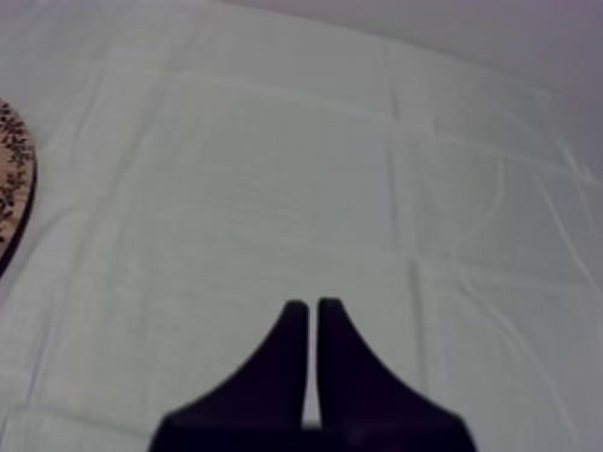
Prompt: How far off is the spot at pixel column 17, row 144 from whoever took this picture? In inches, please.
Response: 13.7 inches.

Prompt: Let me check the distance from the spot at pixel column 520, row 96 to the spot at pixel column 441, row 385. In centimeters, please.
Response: 45.7 centimeters.

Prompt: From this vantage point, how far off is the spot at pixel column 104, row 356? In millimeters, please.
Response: 255 millimeters.

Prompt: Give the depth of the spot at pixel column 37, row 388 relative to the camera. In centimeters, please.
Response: 23.1 centimeters.

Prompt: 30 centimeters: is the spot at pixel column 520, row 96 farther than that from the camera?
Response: Yes.

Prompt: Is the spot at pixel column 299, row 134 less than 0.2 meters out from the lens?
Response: No.

